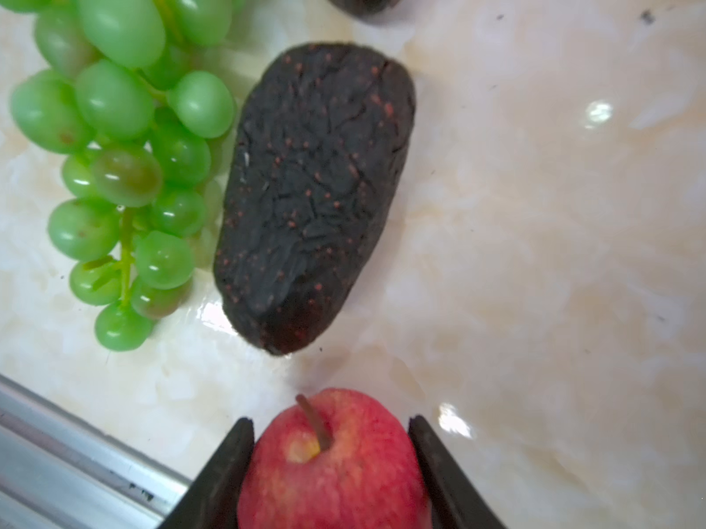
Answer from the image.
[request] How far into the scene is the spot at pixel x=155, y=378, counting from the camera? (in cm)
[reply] 12.5
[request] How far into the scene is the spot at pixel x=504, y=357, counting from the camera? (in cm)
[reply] 11.5
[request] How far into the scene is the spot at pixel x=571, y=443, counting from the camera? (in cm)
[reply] 11.5
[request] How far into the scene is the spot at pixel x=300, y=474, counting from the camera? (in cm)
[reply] 7.1
